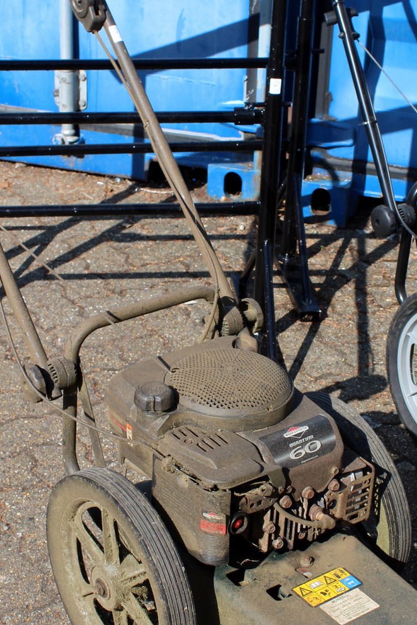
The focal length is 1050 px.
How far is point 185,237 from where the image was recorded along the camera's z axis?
5.40 metres

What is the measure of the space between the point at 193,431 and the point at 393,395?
152cm

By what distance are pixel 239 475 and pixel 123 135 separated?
3754 mm

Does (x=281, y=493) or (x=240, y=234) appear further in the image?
(x=240, y=234)

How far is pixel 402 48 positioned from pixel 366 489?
3281 mm

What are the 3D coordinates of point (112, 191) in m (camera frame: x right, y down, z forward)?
(-0.54, -0.67, 5.93)

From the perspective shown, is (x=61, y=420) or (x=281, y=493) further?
(x=61, y=420)

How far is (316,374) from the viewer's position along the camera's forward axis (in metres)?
4.32

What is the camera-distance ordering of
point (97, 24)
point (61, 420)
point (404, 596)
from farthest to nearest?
point (61, 420), point (97, 24), point (404, 596)

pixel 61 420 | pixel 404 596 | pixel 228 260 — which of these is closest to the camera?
pixel 404 596

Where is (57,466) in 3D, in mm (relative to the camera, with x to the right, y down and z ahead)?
(-538, 547, 3711)

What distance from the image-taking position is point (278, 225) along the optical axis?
5.09m

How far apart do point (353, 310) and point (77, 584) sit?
2.33 m

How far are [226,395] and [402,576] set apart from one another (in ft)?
2.78

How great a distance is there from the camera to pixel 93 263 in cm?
516

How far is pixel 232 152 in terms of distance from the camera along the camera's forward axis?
192 inches

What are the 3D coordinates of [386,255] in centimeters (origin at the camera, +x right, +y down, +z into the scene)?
(91, -29, 539)

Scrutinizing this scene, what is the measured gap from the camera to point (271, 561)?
2648 millimetres

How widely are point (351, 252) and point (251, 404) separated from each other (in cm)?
289

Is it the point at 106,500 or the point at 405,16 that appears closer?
the point at 106,500

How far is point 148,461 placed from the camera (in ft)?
8.94

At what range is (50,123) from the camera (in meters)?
4.33

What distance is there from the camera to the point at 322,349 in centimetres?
450
